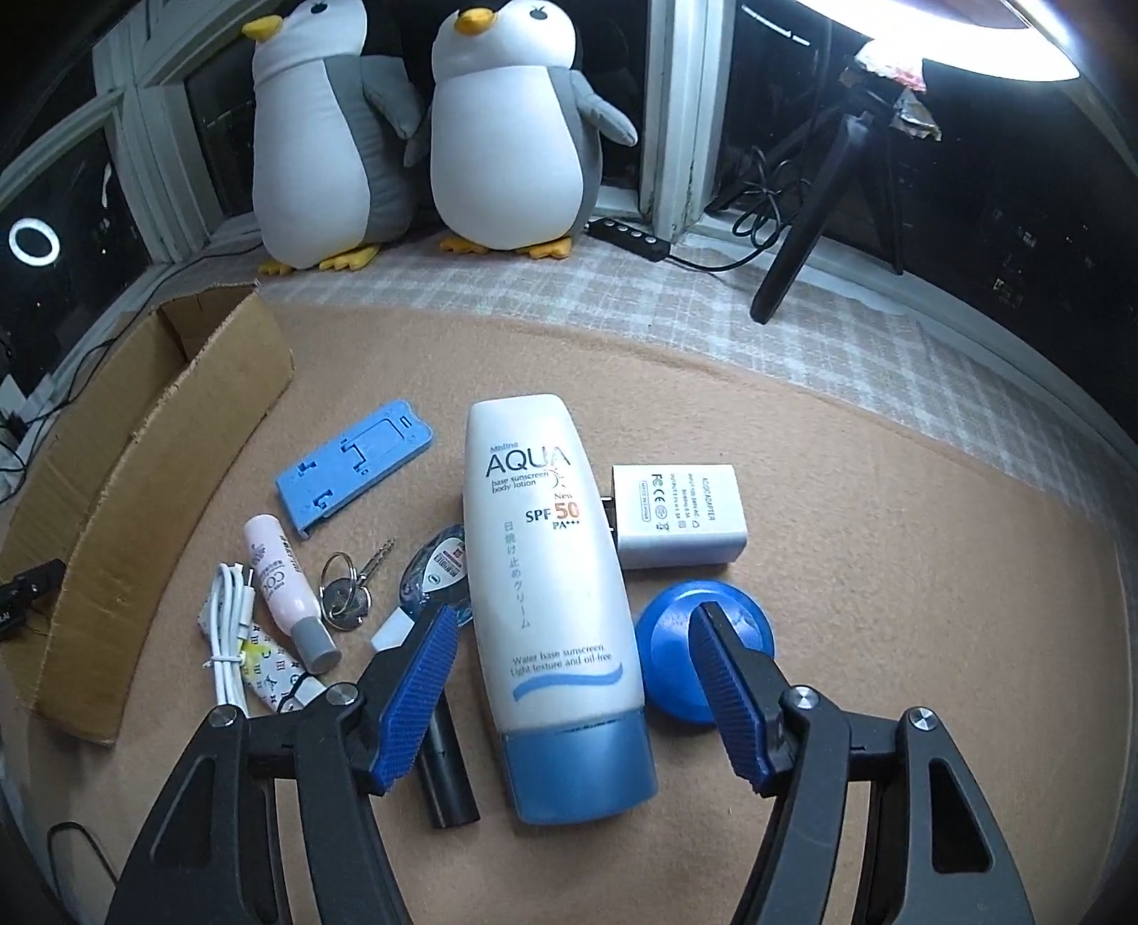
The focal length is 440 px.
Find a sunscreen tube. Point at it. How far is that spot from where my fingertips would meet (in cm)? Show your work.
Where the fingertips would meet: at (574, 615), depth ≈ 12.9 cm
Sunscreen tube: at (555, 634), depth ≈ 11.5 cm
Ahead = object depth − fingertip depth = 11.5 − 12.9 = -1.4 cm
Right of the fingertips ≈ -0.5 cm
Down from the fingertips ≈ 0.1 cm
Total distance = √(ahead² + right² + down²) = √((-1.4)² + (-0.5)² + 0.1²) = 1.5 cm
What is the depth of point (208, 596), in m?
0.15
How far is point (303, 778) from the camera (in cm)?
4.9
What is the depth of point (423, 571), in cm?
14.2
